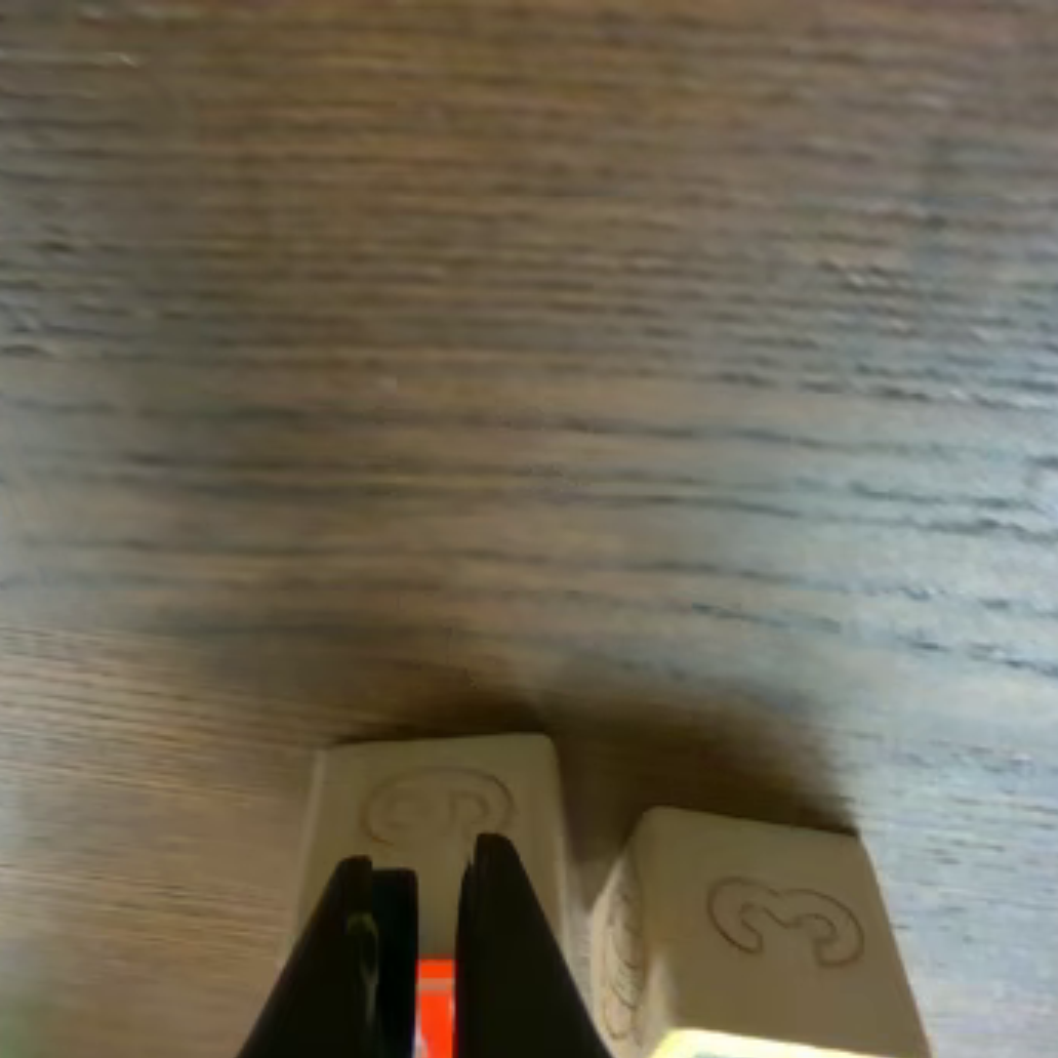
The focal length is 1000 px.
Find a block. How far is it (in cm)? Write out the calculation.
Pixel: (748, 985)
Opposite edges: (592, 958), (899, 958)
Apparent size = 899 − 592 = 307 px
Actual size ≈ 3.7 cm
Depth = focal length × actual size / apparent size = 1000 × 3.7 / 307 = 12.1 cm
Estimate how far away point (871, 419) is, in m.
0.092
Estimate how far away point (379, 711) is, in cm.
12.3
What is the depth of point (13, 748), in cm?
13.6
